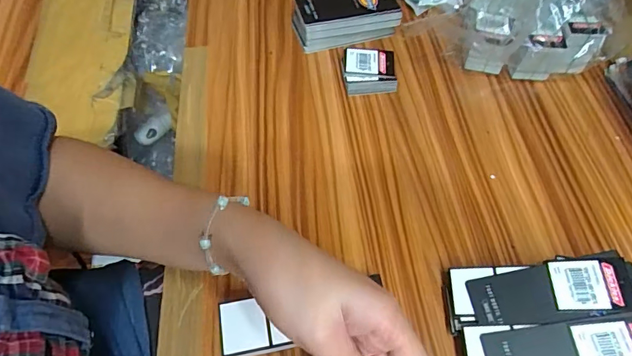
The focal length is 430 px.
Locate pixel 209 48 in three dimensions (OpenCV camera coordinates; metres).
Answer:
(-0.119, -0.144, 0.473)

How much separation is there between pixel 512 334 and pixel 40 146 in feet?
1.137

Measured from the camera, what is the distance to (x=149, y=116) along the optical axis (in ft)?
1.670

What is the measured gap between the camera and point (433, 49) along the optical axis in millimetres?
480

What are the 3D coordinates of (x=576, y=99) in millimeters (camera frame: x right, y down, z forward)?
(279, -84, 456)

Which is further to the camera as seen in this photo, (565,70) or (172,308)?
(565,70)

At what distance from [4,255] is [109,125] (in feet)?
0.792

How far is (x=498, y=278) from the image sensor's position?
318 mm

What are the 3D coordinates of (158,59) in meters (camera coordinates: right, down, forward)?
(-0.186, -0.140, 0.502)

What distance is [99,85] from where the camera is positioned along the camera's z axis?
43.6 centimetres

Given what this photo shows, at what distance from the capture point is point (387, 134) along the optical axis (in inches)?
16.61

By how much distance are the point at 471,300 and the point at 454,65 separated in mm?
268

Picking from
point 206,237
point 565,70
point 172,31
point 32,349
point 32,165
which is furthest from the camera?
point 172,31

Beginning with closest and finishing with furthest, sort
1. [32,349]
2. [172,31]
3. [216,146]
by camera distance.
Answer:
[32,349]
[216,146]
[172,31]

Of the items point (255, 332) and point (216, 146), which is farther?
point (216, 146)

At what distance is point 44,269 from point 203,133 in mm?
225

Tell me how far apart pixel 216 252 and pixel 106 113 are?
251 millimetres

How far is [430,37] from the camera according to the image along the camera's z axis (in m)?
0.483

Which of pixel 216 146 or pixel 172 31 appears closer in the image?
pixel 216 146

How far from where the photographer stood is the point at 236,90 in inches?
17.42

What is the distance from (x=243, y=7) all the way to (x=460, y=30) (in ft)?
0.837

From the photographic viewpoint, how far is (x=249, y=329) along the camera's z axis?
295 mm

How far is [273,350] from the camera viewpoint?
1.011 ft
